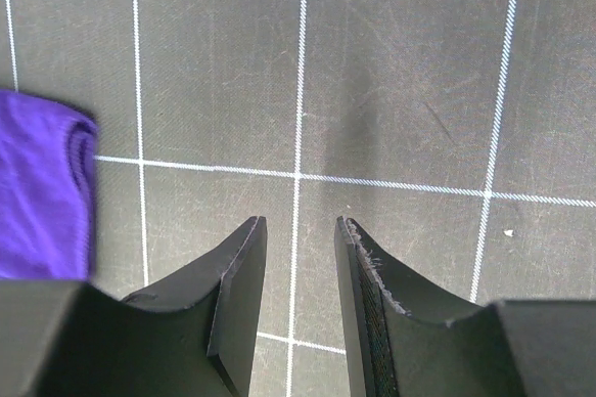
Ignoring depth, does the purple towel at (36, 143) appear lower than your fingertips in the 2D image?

No

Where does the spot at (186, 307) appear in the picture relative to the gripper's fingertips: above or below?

Below

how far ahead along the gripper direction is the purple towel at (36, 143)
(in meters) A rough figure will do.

0.11m

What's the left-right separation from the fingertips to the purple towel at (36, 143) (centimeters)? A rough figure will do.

Left by 19cm

